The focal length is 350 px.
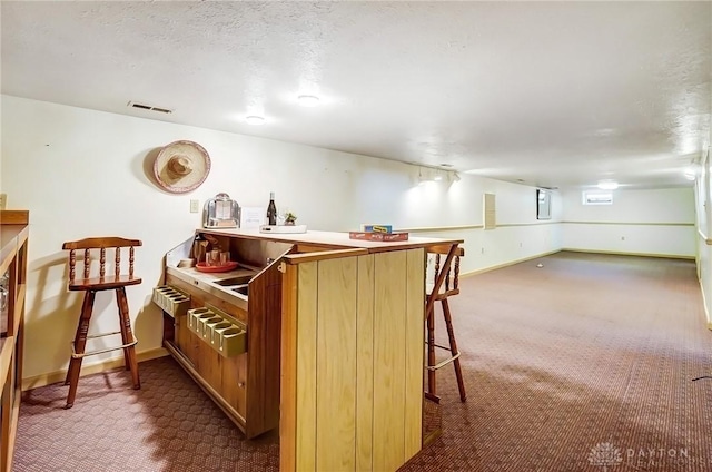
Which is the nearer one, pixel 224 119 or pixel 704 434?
pixel 704 434

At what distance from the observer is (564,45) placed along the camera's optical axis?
5.09ft

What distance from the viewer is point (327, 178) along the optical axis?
12.9ft

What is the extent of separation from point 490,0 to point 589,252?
11238 mm

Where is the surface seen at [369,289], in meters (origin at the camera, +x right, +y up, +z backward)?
(0.06, -0.22, -1.39)

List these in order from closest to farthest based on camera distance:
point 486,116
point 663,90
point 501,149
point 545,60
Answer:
point 545,60 < point 663,90 < point 486,116 < point 501,149

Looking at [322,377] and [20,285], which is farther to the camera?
[20,285]

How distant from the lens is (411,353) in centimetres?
160

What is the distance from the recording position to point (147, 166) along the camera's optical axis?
2.72 metres

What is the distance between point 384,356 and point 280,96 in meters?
1.70

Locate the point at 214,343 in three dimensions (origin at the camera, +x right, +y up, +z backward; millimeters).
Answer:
(-714, -541, -1738)

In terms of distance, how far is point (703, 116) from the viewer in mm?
2549

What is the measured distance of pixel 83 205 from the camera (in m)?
2.46

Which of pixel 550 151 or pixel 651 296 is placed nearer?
pixel 550 151

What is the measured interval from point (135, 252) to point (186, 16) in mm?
1962

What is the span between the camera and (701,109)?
7.88 feet

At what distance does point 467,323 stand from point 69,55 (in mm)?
3708

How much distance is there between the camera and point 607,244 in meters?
10.0

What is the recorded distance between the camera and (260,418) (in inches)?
69.4

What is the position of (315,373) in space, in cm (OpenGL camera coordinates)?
(-14, -49, -122)

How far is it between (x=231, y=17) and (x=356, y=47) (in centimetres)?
53

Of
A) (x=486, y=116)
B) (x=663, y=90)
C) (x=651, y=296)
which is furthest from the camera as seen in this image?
(x=651, y=296)

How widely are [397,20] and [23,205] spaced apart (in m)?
2.57
